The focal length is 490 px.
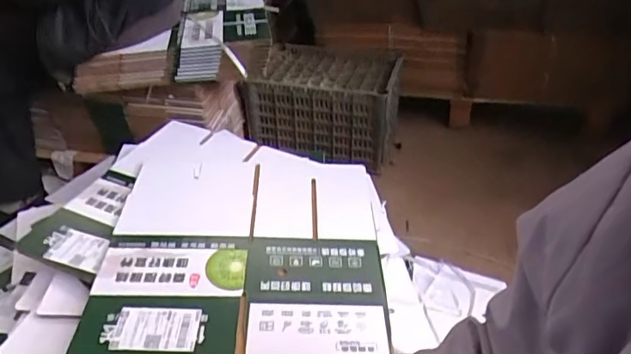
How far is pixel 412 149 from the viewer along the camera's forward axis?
1.59 metres

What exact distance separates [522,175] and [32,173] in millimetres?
1533

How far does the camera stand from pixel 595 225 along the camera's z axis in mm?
283

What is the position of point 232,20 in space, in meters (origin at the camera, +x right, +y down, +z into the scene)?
(-0.219, -0.414, 1.302)

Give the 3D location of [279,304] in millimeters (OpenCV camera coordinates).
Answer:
(-60, 215, 831)

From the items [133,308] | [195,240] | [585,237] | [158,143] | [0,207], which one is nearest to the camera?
[585,237]

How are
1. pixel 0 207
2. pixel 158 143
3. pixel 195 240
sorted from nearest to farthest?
1. pixel 195 240
2. pixel 158 143
3. pixel 0 207

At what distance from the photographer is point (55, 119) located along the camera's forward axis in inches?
57.99

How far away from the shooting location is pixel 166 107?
1.38 meters

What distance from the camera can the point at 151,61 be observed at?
1.22 m

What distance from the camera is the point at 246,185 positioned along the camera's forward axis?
47.46 inches

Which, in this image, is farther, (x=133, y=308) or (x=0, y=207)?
(x=0, y=207)

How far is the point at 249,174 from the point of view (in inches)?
45.47

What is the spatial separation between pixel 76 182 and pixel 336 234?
78.0 centimetres

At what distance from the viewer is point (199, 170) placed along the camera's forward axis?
3.624ft

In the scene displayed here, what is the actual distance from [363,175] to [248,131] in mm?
645

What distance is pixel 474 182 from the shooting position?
1.62 m

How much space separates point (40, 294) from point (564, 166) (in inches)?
61.41

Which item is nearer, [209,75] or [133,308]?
[133,308]

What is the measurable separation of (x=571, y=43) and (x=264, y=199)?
105.0 cm

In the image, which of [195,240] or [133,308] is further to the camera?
[195,240]

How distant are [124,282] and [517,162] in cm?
131.6

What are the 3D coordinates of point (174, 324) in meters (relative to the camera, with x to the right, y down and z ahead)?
(-0.228, 0.239, 0.801)
